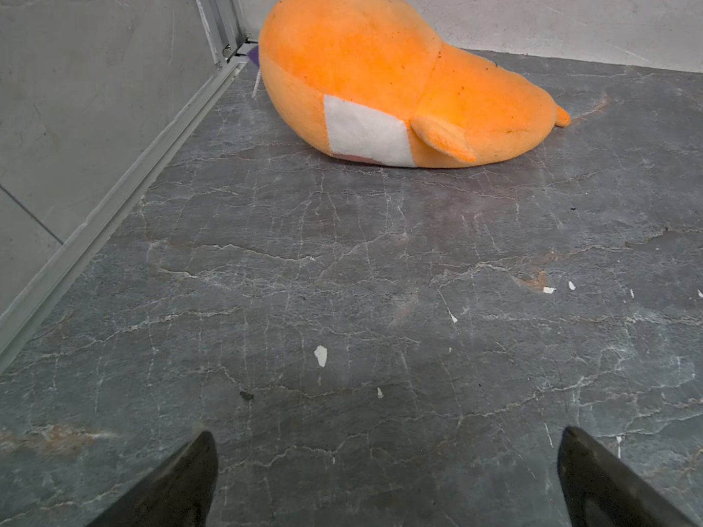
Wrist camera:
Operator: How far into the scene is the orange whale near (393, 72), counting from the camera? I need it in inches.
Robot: 7.5 inches
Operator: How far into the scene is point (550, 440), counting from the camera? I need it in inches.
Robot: 5.7 inches
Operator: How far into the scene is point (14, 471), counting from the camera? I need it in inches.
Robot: 6.3 inches
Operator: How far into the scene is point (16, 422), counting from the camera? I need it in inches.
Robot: 6.7 inches
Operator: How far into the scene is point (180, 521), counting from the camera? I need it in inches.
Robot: 3.5 inches
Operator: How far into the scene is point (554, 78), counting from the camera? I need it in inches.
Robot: 12.2 inches
